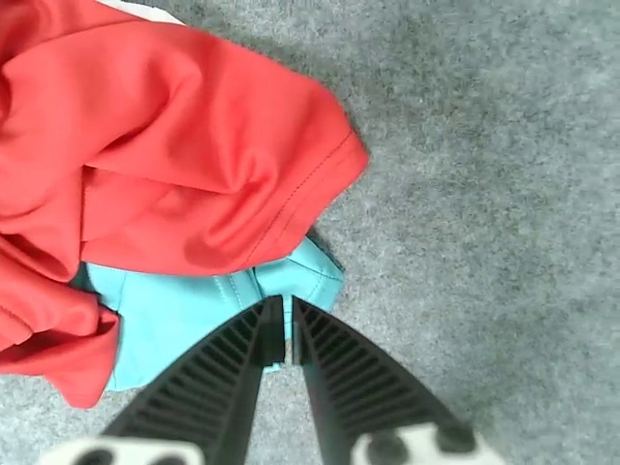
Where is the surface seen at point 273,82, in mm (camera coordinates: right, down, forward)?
(-16, -70, 203)

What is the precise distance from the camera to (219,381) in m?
0.095

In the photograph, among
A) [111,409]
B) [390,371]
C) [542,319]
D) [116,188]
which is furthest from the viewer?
[111,409]

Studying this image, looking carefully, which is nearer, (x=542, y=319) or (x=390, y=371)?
(x=390, y=371)

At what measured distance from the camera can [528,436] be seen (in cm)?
25.0

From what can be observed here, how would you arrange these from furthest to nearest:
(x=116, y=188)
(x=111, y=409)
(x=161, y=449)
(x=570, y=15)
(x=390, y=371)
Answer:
(x=111, y=409), (x=570, y=15), (x=116, y=188), (x=390, y=371), (x=161, y=449)

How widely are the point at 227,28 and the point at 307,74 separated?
0.047 metres

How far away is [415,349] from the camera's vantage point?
0.249 meters

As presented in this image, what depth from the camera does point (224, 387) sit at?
93 millimetres

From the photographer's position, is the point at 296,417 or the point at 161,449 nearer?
the point at 161,449

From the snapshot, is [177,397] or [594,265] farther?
[594,265]

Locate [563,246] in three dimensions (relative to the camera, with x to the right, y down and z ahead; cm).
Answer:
(13.6, 0.7, 23.4)

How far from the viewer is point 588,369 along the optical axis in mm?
245

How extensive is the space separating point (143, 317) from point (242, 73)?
129 mm

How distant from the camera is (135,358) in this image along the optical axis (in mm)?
240

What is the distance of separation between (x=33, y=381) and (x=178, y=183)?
0.589 ft

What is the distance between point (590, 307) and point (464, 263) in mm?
73

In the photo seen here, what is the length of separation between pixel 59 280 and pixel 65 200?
0.037m

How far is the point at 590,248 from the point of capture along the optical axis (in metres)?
0.233

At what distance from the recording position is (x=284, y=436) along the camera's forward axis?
264mm

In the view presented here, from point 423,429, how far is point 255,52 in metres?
0.183

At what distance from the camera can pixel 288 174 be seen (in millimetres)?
211

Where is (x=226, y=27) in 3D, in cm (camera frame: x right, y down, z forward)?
(-4.2, -10.5, 22.3)
